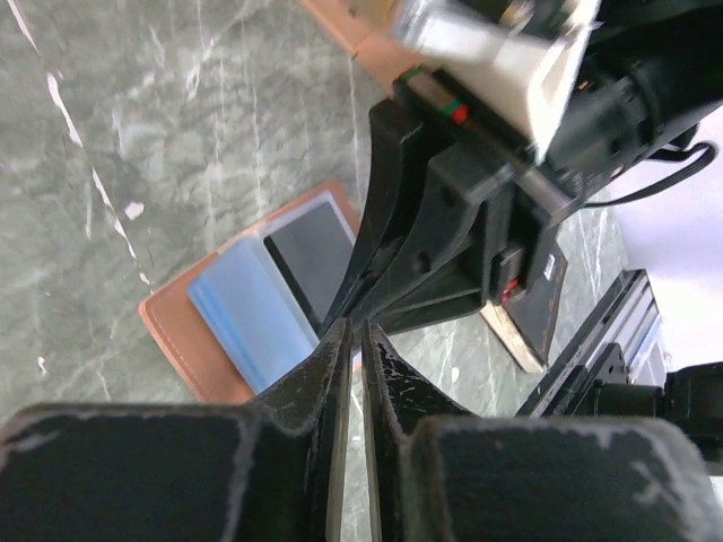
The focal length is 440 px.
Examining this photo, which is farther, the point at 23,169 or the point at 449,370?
the point at 449,370

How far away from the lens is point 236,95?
24.2 cm

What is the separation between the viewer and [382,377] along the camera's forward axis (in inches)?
3.98

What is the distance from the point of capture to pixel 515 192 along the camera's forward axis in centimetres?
14.3

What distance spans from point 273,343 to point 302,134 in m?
0.128

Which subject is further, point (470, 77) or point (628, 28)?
point (628, 28)

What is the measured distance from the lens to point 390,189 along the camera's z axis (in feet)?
0.559

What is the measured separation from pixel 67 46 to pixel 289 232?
0.423 ft

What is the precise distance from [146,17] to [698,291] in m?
0.731

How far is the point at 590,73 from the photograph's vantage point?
6.46 inches

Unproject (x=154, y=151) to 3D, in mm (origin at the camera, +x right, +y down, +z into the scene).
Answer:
(-98, -58, 209)

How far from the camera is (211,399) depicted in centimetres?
21.1

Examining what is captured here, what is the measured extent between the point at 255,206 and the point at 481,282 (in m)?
0.128

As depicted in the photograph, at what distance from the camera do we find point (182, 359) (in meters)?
0.204

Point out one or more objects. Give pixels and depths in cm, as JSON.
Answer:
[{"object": "holder", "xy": [243, 311], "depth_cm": 21.7}]

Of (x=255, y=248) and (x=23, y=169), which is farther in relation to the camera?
(x=255, y=248)

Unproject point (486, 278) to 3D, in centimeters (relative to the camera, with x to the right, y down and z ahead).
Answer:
(5.3, 0.2, 18.7)

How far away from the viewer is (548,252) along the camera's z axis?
18.1 centimetres
